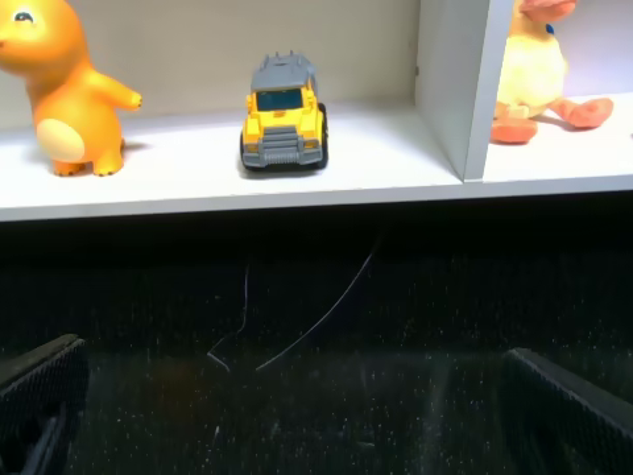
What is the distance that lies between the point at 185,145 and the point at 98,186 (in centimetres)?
9.3

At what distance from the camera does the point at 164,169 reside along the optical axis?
345mm

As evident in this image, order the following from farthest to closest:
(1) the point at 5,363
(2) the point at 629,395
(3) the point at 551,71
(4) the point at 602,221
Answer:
(4) the point at 602,221 → (3) the point at 551,71 → (1) the point at 5,363 → (2) the point at 629,395

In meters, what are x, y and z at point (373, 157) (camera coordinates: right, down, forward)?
(0.044, -0.062, 0.341)

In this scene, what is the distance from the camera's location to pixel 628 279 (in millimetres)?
348

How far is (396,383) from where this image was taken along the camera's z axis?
0.274 meters

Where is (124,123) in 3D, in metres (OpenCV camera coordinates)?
(-0.213, -0.127, 0.454)

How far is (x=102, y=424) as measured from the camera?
25.2cm

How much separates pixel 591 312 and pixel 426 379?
5.38 inches

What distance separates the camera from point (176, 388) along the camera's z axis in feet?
0.897

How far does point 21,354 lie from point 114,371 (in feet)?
0.276

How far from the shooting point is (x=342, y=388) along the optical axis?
0.272m

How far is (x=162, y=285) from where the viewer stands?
1.188ft

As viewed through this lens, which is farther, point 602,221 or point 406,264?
point 602,221

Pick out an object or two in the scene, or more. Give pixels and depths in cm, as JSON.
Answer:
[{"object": "yellow truck", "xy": [285, 118], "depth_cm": 29.5}, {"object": "yellow duck plush", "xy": [530, 73], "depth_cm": 35.3}]

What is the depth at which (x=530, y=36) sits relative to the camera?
34.9cm

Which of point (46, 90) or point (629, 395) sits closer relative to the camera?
point (629, 395)

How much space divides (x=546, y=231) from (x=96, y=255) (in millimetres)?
424
